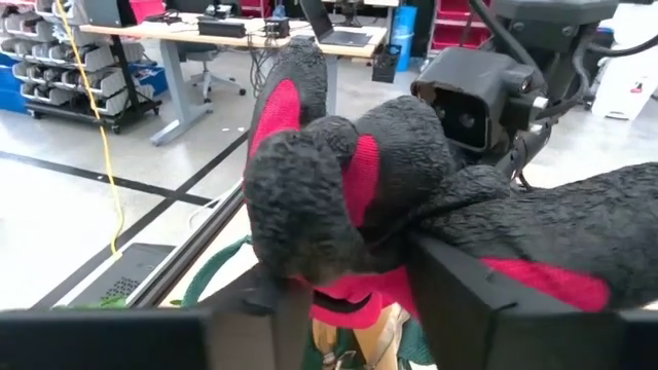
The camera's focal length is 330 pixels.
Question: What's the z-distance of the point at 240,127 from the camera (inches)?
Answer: The point at 240,127 appears at a camera distance of 106.1 in.

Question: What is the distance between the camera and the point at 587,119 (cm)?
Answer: From the lens, the point at 587,119 is about 299.7 cm away.

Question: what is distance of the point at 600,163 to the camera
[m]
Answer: From the viewpoint of this photo, the point at 600,163 is 2.361 m away.

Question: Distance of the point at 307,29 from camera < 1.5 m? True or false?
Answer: false

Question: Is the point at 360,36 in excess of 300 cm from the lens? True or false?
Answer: false

